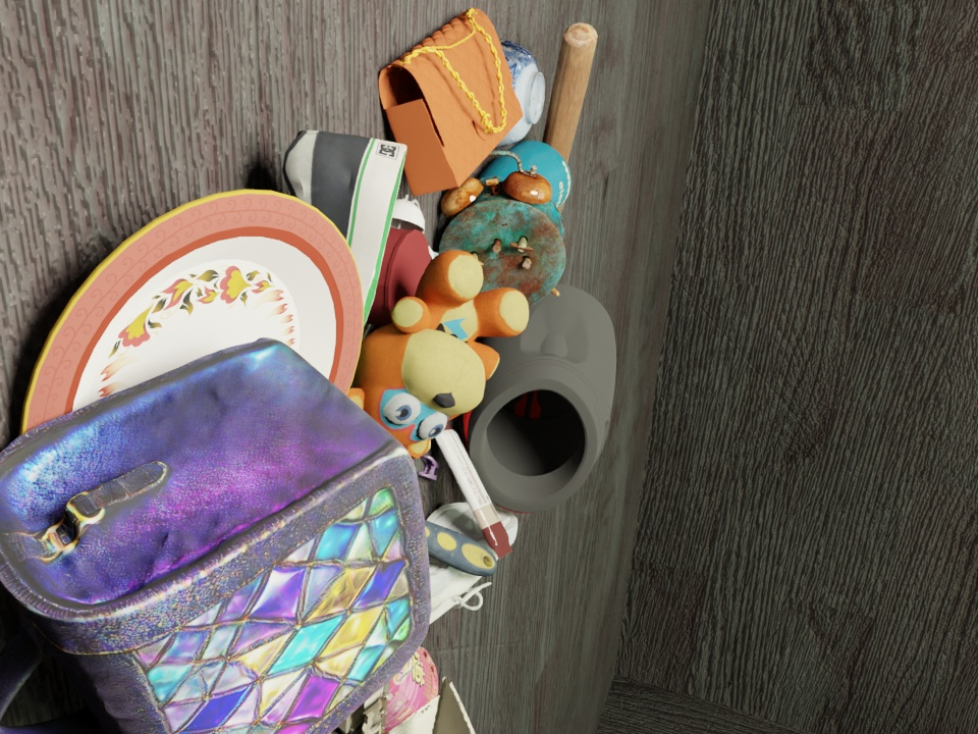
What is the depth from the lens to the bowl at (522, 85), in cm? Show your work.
Edges: (510, 41), (507, 147)
Physical span across the line of sight ≈ 11.2 cm
Span in the image = sqrt((510 - 507)^2 + (147 - 41)^2) = 106 px
Focal length ≈ 930 px
Depth = focal length * physical span / span in the image = 930 * 11.2 / 106 = 98.3 cm
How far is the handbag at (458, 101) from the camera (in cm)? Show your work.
Edges: (428, 36), (473, 173)
Physical span across the line of sight ≈ 12.3 cm
Span in the image = sqrt((473 - 428)^2 + (173 - 36)^2) = 144 px
Depth = focal length * physical span / span in the image = 930 * 12.3 / 144 = 79.4 cm
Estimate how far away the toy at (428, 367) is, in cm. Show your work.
Edges: (510, 287), (388, 432)
Physical span across the line of sight ≈ 14.6 cm
Span in the image = sqrt((510 - 388)^2 + (432 - 287)^2) = 189 px
Depth = focal length * physical span / span in the image = 930 * 14.6 / 189 = 71.8 cm
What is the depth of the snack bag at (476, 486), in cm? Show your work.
Edges: (442, 430), (505, 554)
Physical span across the line of sight ≈ 15.0 cm
Span in the image = sqrt((505 - 442)^2 + (554 - 430)^2) = 139 px
Depth = focal length * physical span / span in the image = 930 * 15.0 / 139 = 100.4 cm
